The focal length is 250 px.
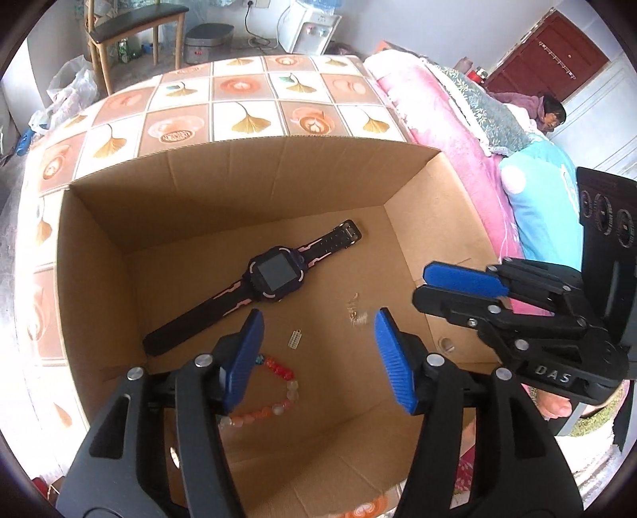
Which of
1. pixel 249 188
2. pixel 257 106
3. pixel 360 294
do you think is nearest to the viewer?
pixel 249 188

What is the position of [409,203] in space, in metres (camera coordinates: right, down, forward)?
(0.100, -0.056, 0.257)

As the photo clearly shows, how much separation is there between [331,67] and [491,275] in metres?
0.468

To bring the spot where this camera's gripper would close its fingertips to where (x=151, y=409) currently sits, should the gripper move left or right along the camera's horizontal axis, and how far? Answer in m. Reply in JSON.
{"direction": "left", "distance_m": 0.053}

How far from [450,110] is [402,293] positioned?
0.426 m

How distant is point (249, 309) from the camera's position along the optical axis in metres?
0.203

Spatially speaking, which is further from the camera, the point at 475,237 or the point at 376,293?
the point at 376,293

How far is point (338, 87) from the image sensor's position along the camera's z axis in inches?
14.36

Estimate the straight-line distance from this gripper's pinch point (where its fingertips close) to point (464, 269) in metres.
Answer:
0.097

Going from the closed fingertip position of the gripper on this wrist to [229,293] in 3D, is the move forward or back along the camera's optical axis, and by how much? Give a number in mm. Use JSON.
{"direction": "forward", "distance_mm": 65}

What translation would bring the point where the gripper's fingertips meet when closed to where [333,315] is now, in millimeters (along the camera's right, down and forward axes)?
(13, 24, 97)

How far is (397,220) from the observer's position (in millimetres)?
282

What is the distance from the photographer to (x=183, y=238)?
0.196 meters

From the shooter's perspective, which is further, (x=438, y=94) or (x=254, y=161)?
(x=438, y=94)

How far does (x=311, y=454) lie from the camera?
149 mm

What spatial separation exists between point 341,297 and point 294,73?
38.7cm

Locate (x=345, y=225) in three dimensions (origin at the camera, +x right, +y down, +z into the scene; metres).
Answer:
(0.026, -0.030, 0.256)

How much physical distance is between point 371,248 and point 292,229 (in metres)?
0.091

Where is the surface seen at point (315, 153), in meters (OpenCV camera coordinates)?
(-0.004, -0.071, 0.163)

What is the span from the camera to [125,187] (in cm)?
11.1

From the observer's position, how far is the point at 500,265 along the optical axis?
136 mm

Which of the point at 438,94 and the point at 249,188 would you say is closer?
the point at 249,188

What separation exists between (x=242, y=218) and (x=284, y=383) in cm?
15.0

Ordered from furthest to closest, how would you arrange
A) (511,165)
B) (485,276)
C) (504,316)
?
(511,165)
(485,276)
(504,316)

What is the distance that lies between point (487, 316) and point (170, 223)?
0.223 meters

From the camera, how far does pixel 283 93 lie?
320mm

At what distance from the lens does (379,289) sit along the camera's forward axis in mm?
255
